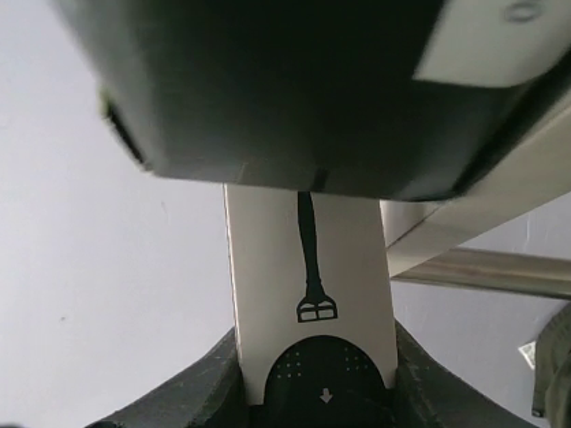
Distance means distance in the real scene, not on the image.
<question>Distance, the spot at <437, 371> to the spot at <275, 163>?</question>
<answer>About 52 mm.</answer>
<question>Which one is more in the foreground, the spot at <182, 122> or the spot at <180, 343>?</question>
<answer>The spot at <182, 122>.</answer>
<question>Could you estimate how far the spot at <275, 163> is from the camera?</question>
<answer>About 74 mm.</answer>
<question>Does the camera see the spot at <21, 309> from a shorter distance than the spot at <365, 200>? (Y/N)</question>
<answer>N.</answer>
